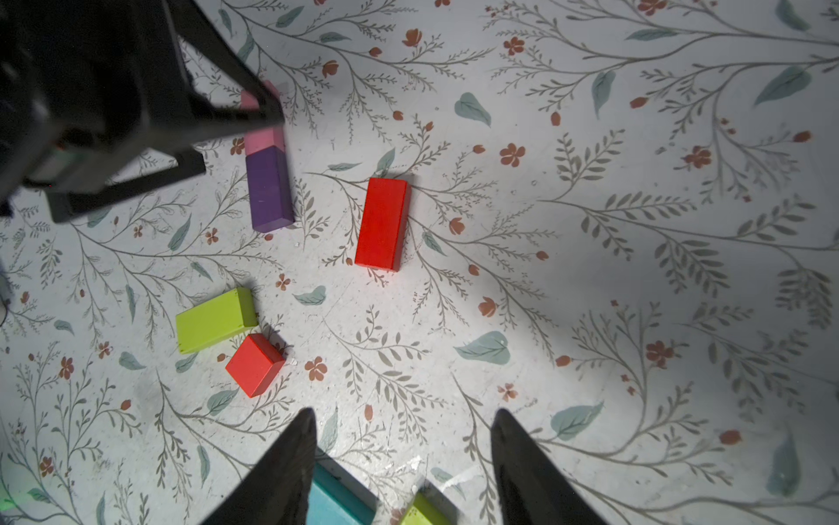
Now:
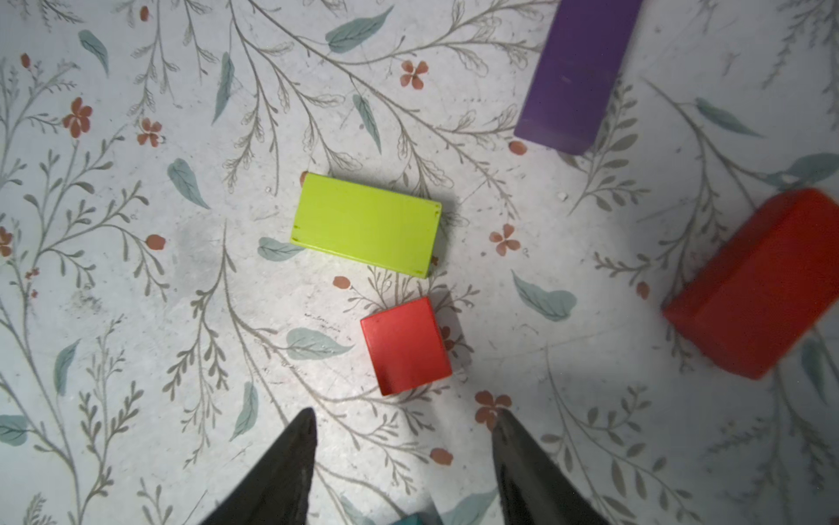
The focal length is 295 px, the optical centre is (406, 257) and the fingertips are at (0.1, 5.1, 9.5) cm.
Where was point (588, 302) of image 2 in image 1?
[330, 284]
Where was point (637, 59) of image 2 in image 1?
[297, 167]
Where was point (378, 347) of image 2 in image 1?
[240, 377]
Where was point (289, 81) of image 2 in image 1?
[159, 277]
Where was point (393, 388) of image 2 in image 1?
[258, 393]
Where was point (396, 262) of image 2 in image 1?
[229, 328]
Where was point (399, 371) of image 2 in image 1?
[256, 382]
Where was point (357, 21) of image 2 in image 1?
[178, 230]
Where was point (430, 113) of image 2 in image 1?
[226, 248]
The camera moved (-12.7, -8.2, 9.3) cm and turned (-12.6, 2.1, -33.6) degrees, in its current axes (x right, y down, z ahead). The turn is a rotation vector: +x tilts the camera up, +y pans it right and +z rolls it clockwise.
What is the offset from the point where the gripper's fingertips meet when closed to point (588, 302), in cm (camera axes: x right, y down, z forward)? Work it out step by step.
Match in image 1: (330, 284)
Lens distortion: small
With the camera's turn undone = (330, 284) rotated by (12.6, -2.1, 33.6) degrees = (334, 171)
Parallax in x = 334 − 588 = -254 px
Pixels from centre = 334 − 406 = -72 px
Depth = (focal length × move right − pixels from centre × move ahead) / parallax = (295 × (-12.7) − (-72) × 9.3) / (-254) = (-3746.5 − (-669.6)) / (-254) = -3076.9 / (-254) = 12.1 cm
Right of the camera = (x − centre x) × depth / focal length = (588 − 406) × 12.1 / 295 = 7.5 cm
Down from the camera = (y − centre y) × depth / focal length = (302 − 257) × 12.1 / 295 = 1.8 cm
From the fingertips = (right, down, depth) − fingertips = (7.5, 1.8, 12.1) − (0.1, 5.1, 9.5) = (7.4, -3.3, 2.6) cm
Would the fingertips close on that exact spot? no
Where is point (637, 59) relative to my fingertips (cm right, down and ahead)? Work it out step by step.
Match in image 1: (297, 167)
Lens distortion: small
With the camera's turn undone = (297, 167) rotated by (12.6, -2.1, 33.6) degrees = (369, 34)
Parallax in x = 369 − 637 = -268 px
Pixels from centre = 369 − 406 = -37 px
Depth = (focal length × move right − pixels from centre × move ahead) / parallax = (295 × (-12.7) − (-37) × 9.3) / (-268) = (-3746.5 − (-344.1)) / (-268) = -3402.4 / (-268) = 12.7 cm
Right of the camera ≈ 10.0 cm
Down from the camera ≈ -7.9 cm
From the fingertips = (right, down, depth) − fingertips = (10.0, -7.9, 12.7) − (0.1, 5.1, 9.5) = (9.9, -13.0, 3.2) cm
Would the fingertips close on that exact spot? no
